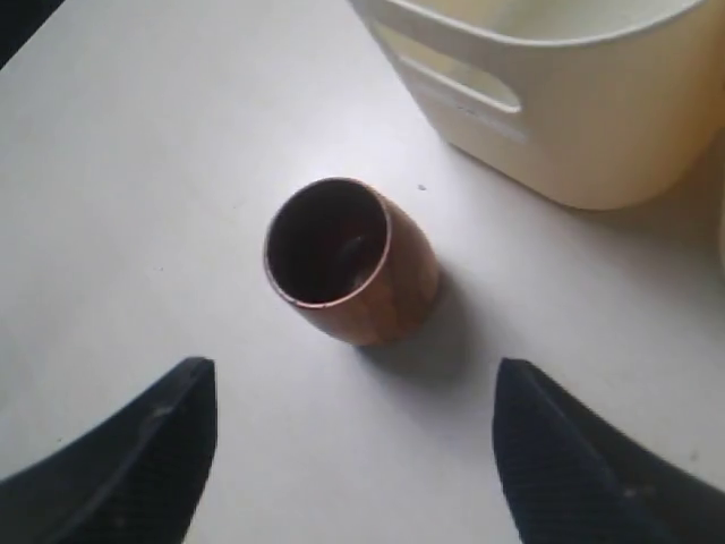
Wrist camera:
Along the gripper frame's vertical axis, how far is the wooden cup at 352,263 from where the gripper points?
Down 49 millimetres.

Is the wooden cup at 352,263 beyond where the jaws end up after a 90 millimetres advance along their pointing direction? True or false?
True.

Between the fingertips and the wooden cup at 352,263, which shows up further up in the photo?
The wooden cup at 352,263.

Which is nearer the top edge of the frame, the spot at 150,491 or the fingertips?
The fingertips.

